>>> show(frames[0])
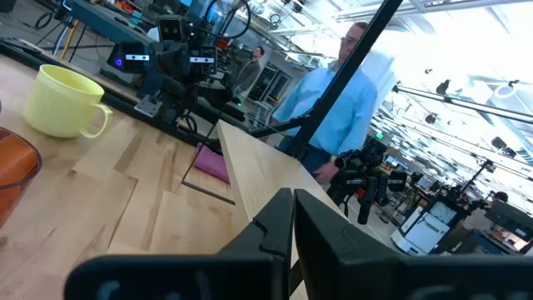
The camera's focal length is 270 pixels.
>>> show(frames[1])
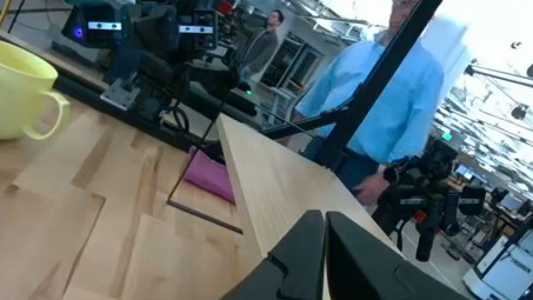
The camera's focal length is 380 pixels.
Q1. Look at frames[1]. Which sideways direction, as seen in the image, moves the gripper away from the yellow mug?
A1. Right.

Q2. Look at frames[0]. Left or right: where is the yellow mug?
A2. Left.

